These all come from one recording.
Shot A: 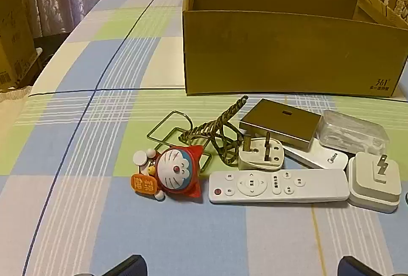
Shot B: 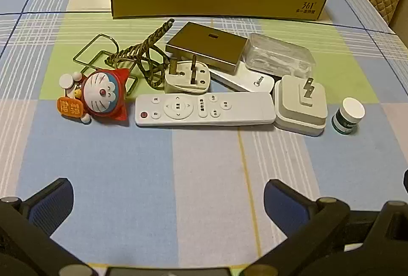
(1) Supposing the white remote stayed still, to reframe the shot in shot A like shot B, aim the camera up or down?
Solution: down
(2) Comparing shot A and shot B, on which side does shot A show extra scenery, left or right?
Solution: left
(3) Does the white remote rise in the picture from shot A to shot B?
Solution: yes
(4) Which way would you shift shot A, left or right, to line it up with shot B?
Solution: left
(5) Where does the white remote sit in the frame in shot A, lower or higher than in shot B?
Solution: lower
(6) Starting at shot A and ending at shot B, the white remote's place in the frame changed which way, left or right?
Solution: left
